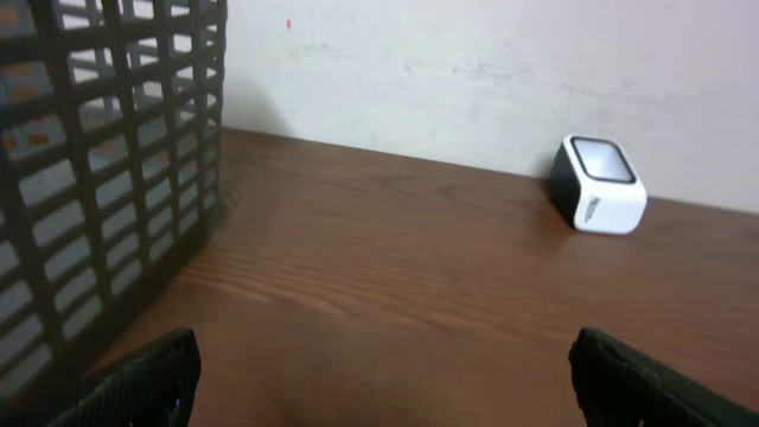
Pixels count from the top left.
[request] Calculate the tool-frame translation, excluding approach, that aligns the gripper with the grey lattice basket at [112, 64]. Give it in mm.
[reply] left: 140 mm, up: 55 mm
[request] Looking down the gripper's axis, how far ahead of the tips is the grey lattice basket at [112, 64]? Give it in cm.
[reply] 14.1 cm
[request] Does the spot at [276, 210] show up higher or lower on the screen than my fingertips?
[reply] higher
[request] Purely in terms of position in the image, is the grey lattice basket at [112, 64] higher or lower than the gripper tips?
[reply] higher
